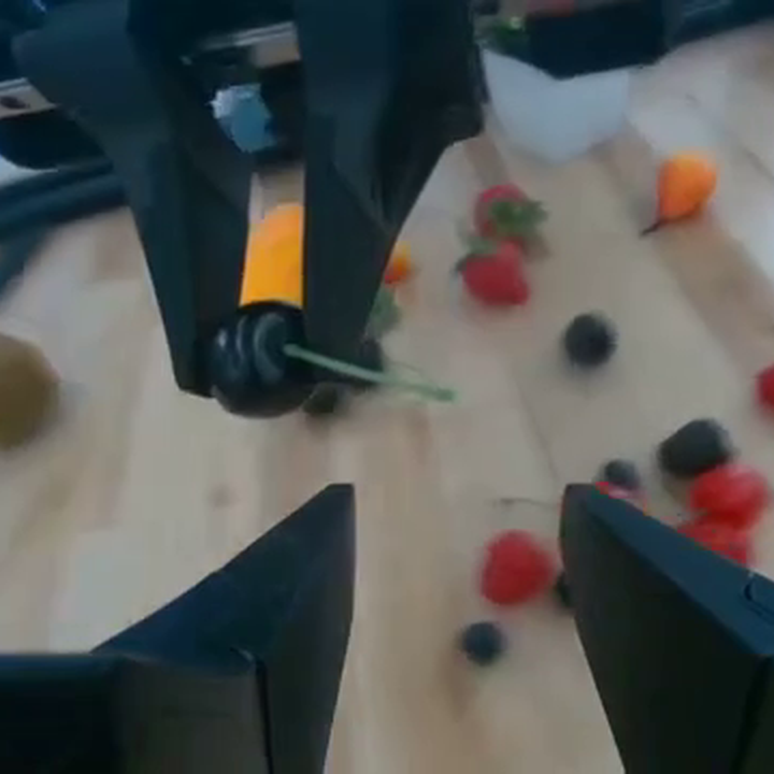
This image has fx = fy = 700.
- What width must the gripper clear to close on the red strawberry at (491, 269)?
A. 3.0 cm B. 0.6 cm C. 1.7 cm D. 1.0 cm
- A
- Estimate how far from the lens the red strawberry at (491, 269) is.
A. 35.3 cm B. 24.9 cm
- A
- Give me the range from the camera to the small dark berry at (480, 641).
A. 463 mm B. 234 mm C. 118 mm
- B
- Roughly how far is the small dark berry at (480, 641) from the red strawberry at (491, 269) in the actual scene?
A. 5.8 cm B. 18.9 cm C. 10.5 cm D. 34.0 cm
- B
